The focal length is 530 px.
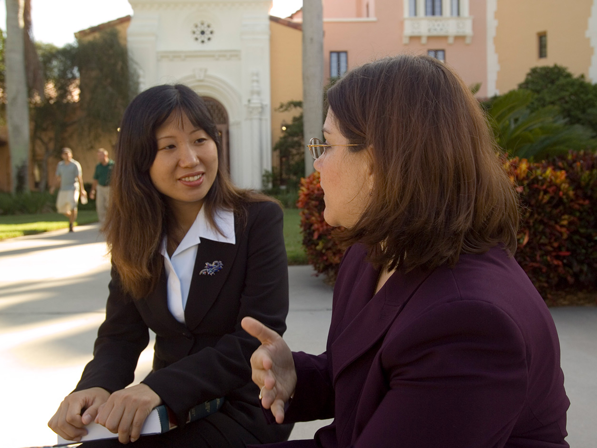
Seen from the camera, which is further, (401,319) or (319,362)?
(319,362)

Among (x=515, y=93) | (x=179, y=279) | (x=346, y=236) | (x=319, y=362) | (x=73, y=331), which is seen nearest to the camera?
(x=346, y=236)

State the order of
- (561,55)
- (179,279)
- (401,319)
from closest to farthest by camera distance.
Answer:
(401,319) → (179,279) → (561,55)

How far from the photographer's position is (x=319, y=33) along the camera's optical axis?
1230 cm

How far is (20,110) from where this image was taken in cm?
1824

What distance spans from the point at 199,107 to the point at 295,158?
779 inches

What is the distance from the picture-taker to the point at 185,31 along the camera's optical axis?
2260cm

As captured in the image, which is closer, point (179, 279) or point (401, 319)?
point (401, 319)

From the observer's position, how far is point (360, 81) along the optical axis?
1.30 metres

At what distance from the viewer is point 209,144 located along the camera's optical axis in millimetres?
2360

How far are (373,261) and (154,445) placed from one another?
1.01m

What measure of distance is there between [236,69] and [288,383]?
22430mm

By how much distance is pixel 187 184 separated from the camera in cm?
230

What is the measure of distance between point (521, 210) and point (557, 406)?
3.15 m

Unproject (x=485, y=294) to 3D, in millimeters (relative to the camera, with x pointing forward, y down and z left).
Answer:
(1052, 141, -375)

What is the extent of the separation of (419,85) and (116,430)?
1356 mm

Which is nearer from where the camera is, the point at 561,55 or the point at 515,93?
the point at 515,93

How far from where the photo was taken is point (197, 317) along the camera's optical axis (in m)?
2.12

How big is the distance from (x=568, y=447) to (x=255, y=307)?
121 cm

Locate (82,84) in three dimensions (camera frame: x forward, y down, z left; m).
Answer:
(22.85, -5.95, 9.20)

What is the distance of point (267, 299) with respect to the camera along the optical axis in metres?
2.13

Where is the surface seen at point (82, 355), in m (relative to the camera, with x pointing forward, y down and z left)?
(4.04, 0.99, 1.63)

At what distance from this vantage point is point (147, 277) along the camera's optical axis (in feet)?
6.95
